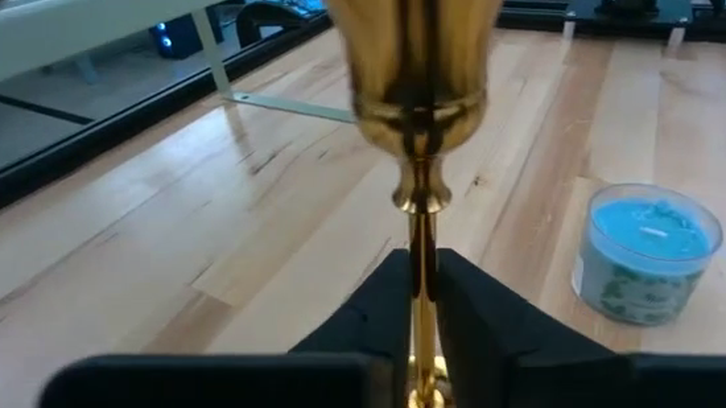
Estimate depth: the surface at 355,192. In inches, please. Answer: 11.3
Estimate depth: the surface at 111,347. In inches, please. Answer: 8.2
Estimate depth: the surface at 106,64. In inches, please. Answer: 140.2
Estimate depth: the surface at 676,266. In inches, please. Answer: 6.4
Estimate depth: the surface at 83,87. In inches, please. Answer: 125.4
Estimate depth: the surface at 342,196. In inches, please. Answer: 11.3
